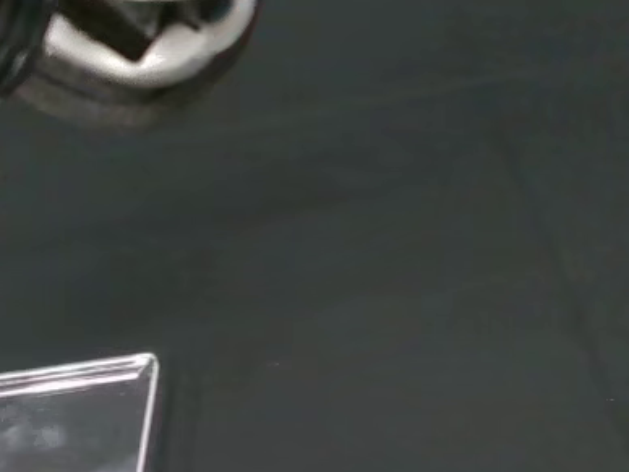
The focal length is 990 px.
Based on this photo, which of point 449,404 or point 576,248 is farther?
point 576,248

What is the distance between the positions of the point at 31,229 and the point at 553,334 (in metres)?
0.288

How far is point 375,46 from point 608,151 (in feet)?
0.638

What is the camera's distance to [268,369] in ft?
1.379

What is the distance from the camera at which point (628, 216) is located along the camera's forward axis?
18.24 inches

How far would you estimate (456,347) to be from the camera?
41.2 centimetres

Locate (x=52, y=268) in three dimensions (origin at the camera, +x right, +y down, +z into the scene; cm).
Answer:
(-13.3, 1.7, 50.7)

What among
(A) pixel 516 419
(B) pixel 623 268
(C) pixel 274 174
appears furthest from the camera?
(C) pixel 274 174

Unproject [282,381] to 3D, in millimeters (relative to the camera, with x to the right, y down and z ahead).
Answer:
(-13, 61, 413)

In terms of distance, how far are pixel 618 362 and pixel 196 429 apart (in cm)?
17.1

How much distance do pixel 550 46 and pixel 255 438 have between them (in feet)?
1.104

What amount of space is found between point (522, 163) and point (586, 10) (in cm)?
17.5

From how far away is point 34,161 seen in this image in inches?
23.61

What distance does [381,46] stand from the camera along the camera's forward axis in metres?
0.645

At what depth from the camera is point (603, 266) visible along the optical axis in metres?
0.438

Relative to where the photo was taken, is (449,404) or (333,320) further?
(333,320)

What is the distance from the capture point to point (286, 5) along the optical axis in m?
0.721

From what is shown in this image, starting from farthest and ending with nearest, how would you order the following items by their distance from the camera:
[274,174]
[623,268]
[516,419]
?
[274,174] → [623,268] → [516,419]

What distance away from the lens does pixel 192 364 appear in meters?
0.431

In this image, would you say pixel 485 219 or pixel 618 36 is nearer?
pixel 485 219

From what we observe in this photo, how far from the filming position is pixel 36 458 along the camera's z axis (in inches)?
15.74

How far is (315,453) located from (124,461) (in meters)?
0.077

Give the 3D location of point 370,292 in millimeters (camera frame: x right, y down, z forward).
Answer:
(26, 26, 450)
